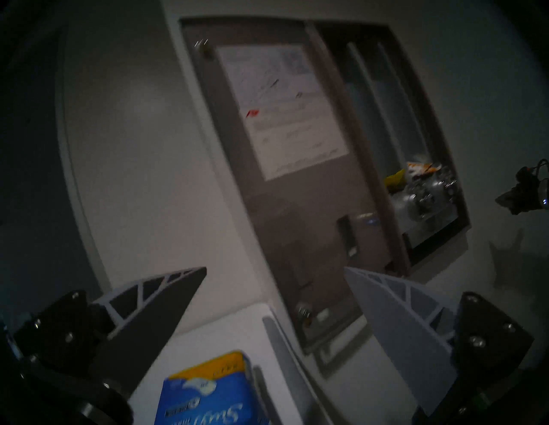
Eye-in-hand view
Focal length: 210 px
> Less than 1 metre between the lens and the surface at (444,74)? Answer yes or no.
Yes
> Compared with the surface at (293,347), is the surface at (362,372) farther from the camera? Answer yes or no.
Yes
> delta depth the surface at (123,65) vs the surface at (380,290) in m? Digits only.
0.509
> The surface at (196,300) vs the surface at (437,183): is the first one farther from the camera? Answer yes or no.
Yes
